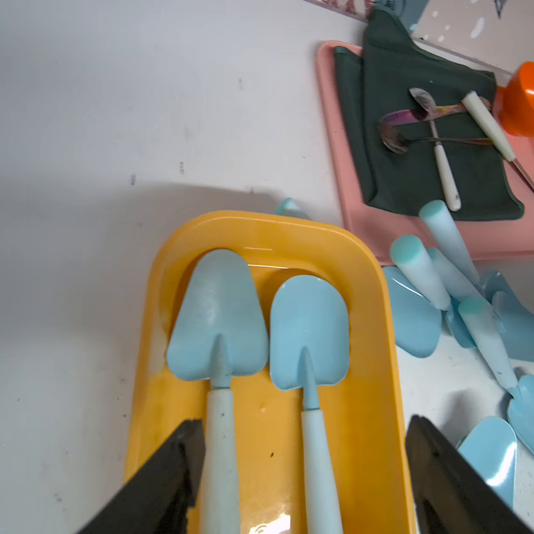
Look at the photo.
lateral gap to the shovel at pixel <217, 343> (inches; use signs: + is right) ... -2.5
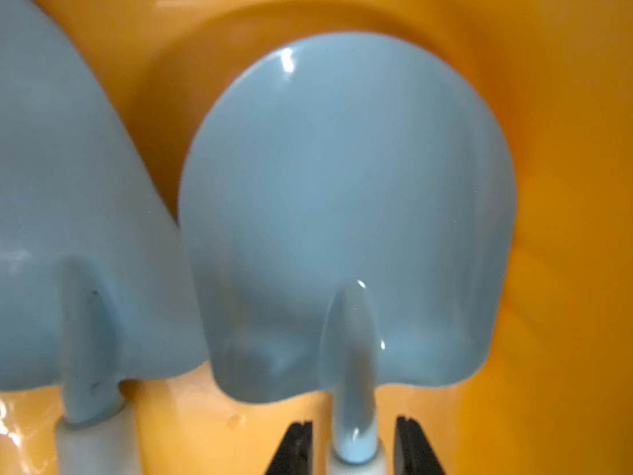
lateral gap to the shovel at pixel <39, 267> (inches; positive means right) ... -2.8
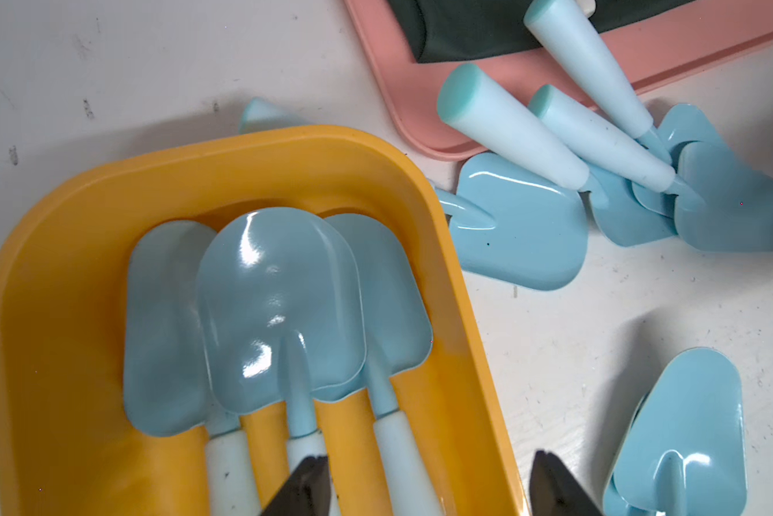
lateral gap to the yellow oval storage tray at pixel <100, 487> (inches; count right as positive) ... -5.1
